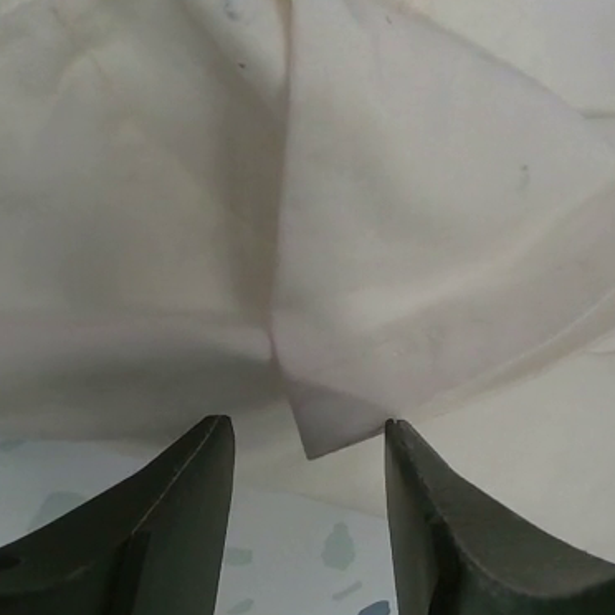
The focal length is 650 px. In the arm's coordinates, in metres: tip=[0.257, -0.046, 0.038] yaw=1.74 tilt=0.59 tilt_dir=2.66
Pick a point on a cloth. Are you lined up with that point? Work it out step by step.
Cloth: pixel (143, 177)
Spot straight below the gripper: (294, 412)
Error right in the picture ≈ -0.028 m
Error up in the picture ≈ 0.056 m
Picture right, in the arm's axes = (cos(yaw), sin(yaw)) = (cos(1.74), sin(1.74)) = (-0.168, 0.986)
Picture up, in the arm's axes = (-sin(yaw), cos(yaw)) = (-0.986, -0.168)
Move = error right · picture right + error up · picture up = -0.028 · (-0.168, 0.986) + 0.056 · (-0.986, -0.168) = (-0.051, -0.037) m
Target = tip + move = (0.257, -0.046) + (-0.051, -0.037) = (0.206, -0.083) m
Length of the move = √((-0.051)² + (-0.037)²) = 0.063 m
Lined up (within 0.02 m)? 0.063 ≥ 0.02, so no
